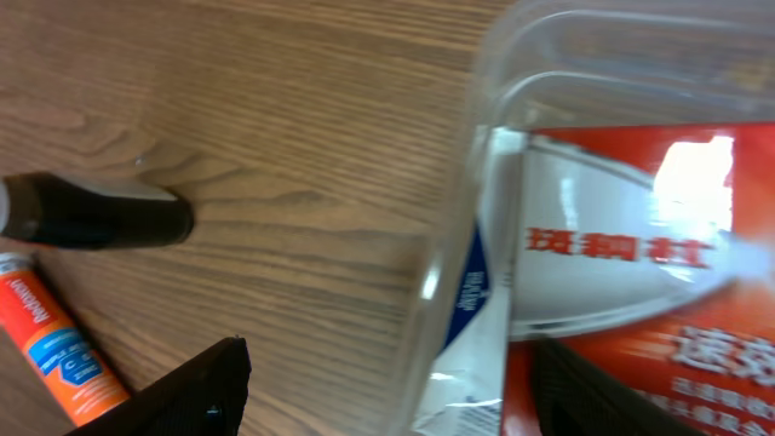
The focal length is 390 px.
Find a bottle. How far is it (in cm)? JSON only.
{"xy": [63, 211], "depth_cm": 17.3}
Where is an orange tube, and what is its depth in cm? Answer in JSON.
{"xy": [87, 389], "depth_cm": 23.0}
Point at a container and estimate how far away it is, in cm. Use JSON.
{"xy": [590, 62], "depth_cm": 18.5}
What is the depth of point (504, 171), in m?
0.12
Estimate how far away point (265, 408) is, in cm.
22.5
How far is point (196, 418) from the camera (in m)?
0.07
